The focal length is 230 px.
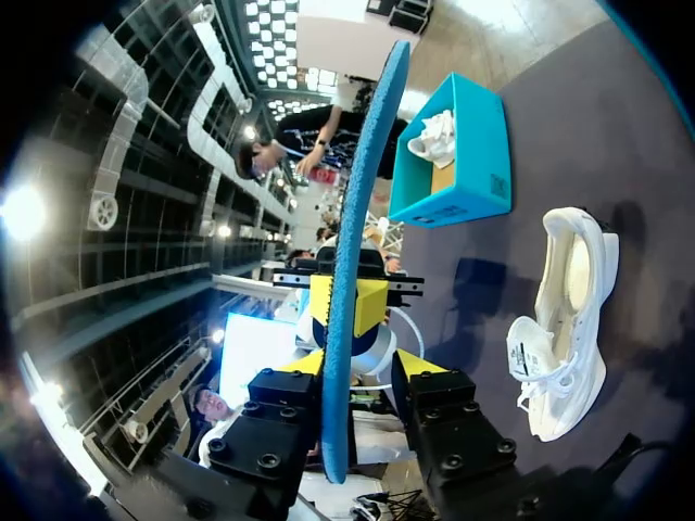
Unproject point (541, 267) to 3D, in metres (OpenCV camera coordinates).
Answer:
(0.285, 0.001, 0.284)

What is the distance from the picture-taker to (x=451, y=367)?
1.567 ft

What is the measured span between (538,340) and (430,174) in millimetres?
658

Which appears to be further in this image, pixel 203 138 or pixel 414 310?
pixel 203 138

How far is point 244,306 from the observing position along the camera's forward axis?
21.557 feet

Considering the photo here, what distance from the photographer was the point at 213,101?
12.132 ft

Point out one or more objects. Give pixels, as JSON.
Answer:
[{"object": "shoe", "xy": [570, 315]}, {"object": "insole", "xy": [369, 163]}]

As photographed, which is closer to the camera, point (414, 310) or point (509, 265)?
point (509, 265)

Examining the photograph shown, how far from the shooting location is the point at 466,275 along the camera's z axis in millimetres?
491

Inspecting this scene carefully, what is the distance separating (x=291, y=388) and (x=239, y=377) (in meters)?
2.003

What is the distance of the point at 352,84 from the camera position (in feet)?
17.648

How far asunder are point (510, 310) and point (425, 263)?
38.8 cm

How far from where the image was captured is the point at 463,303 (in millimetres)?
487

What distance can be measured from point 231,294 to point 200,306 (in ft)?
4.095

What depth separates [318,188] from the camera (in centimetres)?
695.2

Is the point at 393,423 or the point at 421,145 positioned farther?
the point at 393,423

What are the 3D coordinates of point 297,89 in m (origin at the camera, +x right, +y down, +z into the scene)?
(-2.095, -5.648, 5.438)

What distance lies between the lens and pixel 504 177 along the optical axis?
0.352 meters
